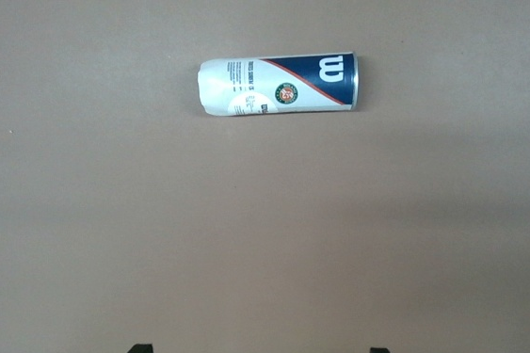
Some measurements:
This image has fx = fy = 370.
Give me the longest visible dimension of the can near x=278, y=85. In the real world, the longest dimension of the can near x=278, y=85 is about 211mm.
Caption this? A white and navy Wilson-style can lies on its side on a plain brown surface.
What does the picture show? A cylindrical white and dark blue can with an orange stripe and a round emblem lies on a bare brownish surface, with two dark gripper tips just visible at the bottom edge.
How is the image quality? The image is slightly soft and dimly lit, with a bright glare spot on the white part of the object.
